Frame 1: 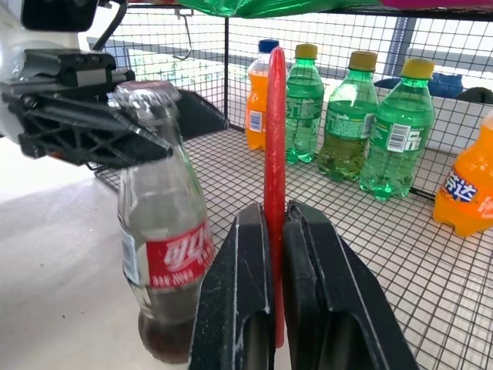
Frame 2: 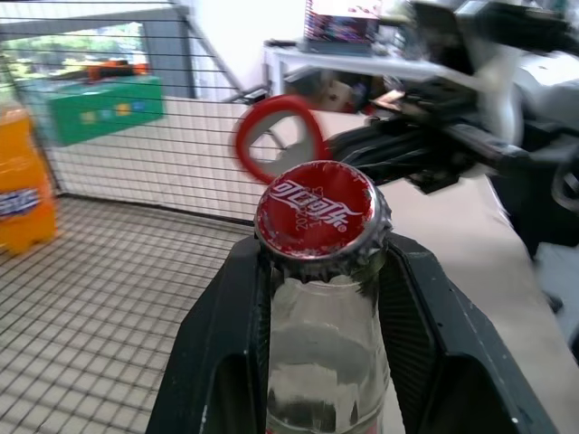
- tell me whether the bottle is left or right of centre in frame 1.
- Right
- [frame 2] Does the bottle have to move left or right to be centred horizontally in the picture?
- Right
